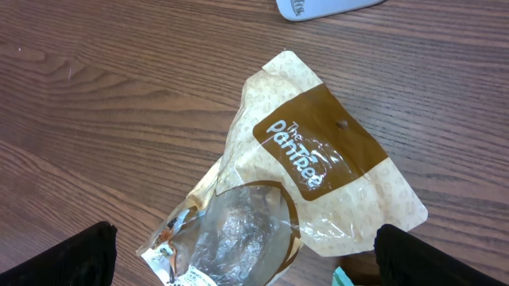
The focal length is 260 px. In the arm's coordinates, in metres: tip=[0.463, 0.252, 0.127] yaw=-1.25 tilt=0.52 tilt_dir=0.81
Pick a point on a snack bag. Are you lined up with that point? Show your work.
Snack bag: at (303, 186)
Where the gripper would land: (285, 196)
Offset right in the image ≈ 0.012 m
Offset up in the image ≈ 0.008 m
Image right, in the arm's axes = (cos(yaw), sin(yaw)) = (cos(-1.25), sin(-1.25)) = (0.315, -0.949)
Image up, in the arm's axes = (-sin(yaw), cos(yaw)) = (0.949, 0.315)
Move = offset right · image right + offset up · image up = 0.012 · (0.315, -0.949) + 0.008 · (0.949, 0.315) = (0.011, -0.009) m
New position = tip + move = (0.463, 0.252) + (0.011, -0.009) = (0.474, 0.243) m
Length of the move = √(0.011² + (-0.009)²) = 0.014 m
Lined up (within 0.02 m)? 0.014 < 0.02, so yes
